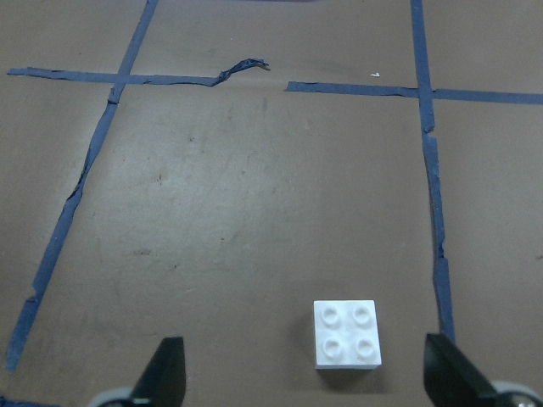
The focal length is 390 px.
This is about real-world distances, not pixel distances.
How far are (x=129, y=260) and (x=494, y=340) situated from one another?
214 millimetres

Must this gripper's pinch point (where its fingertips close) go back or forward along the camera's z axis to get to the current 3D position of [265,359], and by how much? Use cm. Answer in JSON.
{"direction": "forward", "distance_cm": 5.2}

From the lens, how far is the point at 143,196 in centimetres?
26.4

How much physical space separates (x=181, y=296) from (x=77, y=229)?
8.5cm

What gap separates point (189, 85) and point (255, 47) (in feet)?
0.216

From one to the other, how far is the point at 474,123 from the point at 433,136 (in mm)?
33

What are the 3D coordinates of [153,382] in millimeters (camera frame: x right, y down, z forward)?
(-34, 52, 114)

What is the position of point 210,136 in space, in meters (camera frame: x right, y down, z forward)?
(-0.045, -0.050, 0.286)

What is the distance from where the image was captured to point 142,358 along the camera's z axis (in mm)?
216

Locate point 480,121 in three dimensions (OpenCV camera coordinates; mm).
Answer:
(149, -60, 282)

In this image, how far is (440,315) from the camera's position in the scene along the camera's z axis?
220 mm

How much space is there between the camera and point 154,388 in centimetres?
11.1

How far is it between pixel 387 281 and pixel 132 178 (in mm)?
180

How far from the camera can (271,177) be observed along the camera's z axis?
0.267 m

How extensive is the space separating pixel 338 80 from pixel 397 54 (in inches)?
2.21

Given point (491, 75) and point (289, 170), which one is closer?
point (289, 170)

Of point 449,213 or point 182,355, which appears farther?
point 449,213

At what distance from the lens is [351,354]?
193 millimetres

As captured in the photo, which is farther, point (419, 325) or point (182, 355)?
point (419, 325)

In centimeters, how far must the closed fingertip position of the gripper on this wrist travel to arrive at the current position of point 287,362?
5.8

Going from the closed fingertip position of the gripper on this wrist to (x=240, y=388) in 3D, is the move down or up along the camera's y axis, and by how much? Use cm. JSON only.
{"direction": "down", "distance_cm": 3.9}

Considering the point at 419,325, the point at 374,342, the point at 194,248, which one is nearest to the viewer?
the point at 374,342

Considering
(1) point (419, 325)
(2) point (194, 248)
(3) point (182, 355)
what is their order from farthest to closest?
(2) point (194, 248) > (1) point (419, 325) > (3) point (182, 355)

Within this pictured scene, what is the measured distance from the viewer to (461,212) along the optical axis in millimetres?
249

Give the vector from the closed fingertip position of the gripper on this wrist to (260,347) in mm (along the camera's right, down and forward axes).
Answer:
(-19, 20, 56)

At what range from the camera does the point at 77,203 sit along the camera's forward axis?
0.264 meters

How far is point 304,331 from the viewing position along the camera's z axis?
0.717 feet
